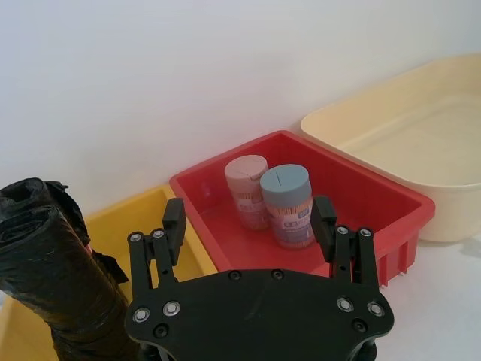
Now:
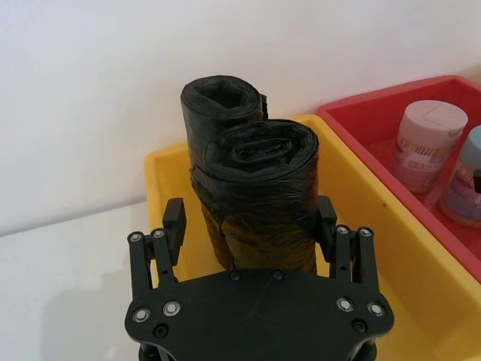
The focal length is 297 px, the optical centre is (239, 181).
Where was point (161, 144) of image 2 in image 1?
hidden
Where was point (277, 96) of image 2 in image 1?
[128, 177]
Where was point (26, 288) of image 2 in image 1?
out of view
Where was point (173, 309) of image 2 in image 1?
on the gripper
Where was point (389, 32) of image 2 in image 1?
[207, 112]
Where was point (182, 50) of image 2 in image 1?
[27, 161]
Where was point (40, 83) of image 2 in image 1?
out of view
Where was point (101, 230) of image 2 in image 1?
out of view
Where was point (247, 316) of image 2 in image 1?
on the gripper
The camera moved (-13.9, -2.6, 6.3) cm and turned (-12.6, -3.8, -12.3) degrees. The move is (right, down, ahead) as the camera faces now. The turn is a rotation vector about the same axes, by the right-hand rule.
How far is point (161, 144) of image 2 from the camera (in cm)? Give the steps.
Same point in image 1: hidden, so can't triangulate
Depth: about 30.0 cm
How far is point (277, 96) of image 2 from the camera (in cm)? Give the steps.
Same point in image 1: (128, 177)
Lens distortion: small
Without the rotation = (128, 177) rotated by (12.6, 3.8, 12.3) degrees = (157, 90)
Shift in x = 157 - 277 = -120 px
Pixels from centre = 157 - 239 = -82 px
Depth = (focal length * move right - pixels from centre * move ahead) / shift = (297 * (-13.9) - (-82) * 6.3) / (-120) = (-4128.3 - (-516.6)) / (-120) = -3611.7 / (-120) = 30.1 cm
